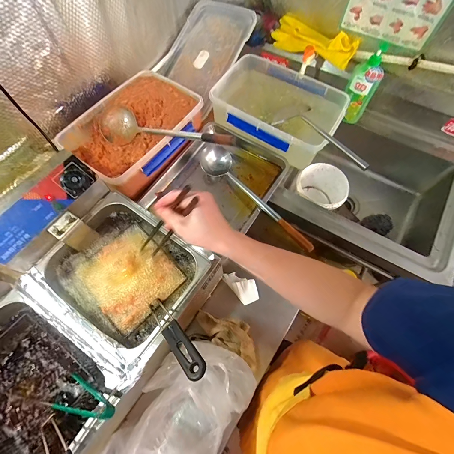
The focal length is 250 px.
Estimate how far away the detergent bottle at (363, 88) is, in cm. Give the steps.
Endpoints: (387, 43), (343, 121)
True size ≈ 30.4 cm
Apparent size = √((387 − 343)² + (121 − 43)²) = 90 px
Depth = focal length × true size / apparent size = 250 × 30.4 / 90 = 84.4 cm
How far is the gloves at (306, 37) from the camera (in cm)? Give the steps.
Endpoints: (275, 28), (354, 55)
True size ≈ 28.2 cm
Apparent size = √((354 − 275)² + (55 − 28)²) = 83 px
Depth = focal length × true size / apparent size = 250 × 28.2 / 83 = 84.9 cm
